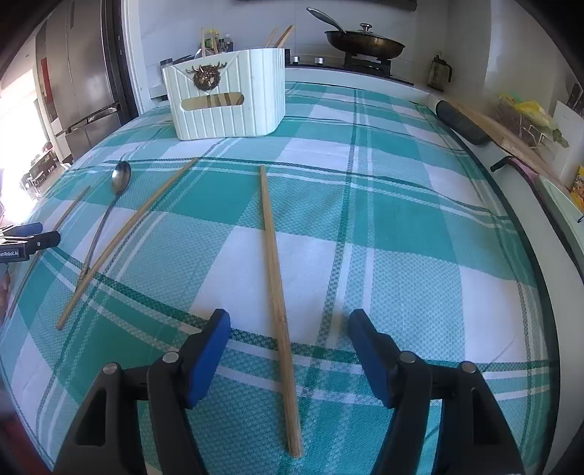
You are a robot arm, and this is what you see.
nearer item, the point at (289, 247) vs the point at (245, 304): the point at (245, 304)
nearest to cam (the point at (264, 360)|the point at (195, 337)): the point at (195, 337)
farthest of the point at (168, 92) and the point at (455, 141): the point at (455, 141)
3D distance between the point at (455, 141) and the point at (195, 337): 19.2 in
